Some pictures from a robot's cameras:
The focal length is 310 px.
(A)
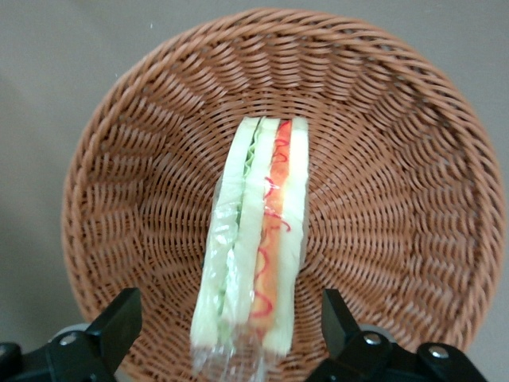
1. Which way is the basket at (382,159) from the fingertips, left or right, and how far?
Right by 11 cm
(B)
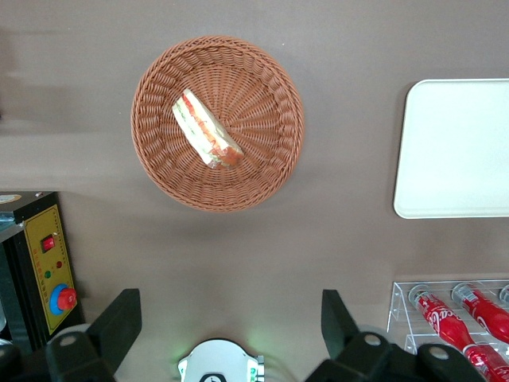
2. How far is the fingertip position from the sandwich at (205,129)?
About 36 cm
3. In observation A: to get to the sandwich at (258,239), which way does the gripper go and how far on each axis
Right by 1 cm, up by 3 cm and back by 0 cm
